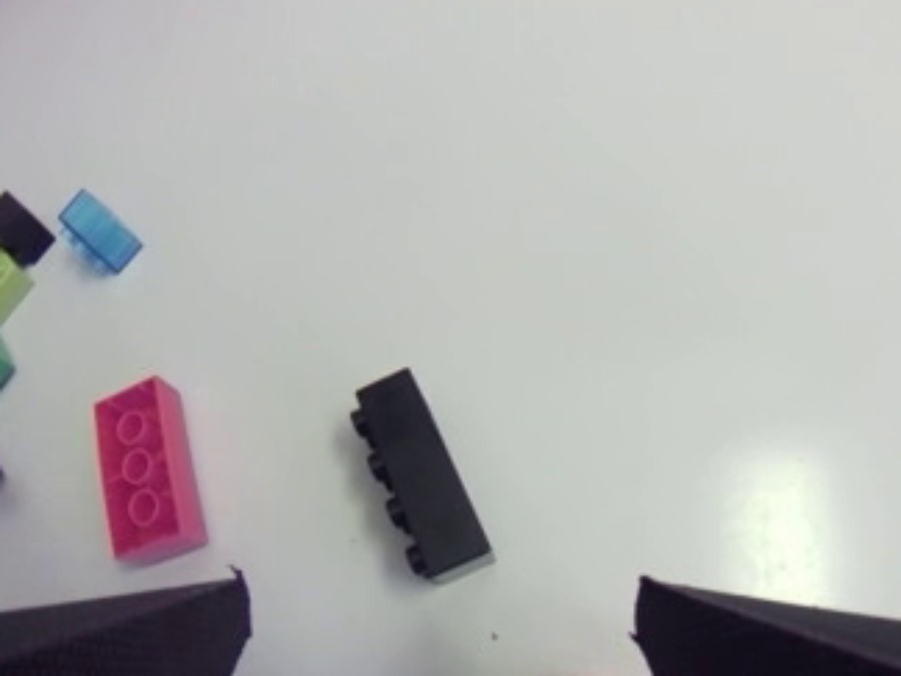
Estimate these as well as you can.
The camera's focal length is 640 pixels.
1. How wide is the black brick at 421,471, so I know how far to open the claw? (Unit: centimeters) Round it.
2 cm
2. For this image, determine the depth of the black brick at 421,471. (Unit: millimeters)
187 mm
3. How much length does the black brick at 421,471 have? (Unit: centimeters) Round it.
6 cm
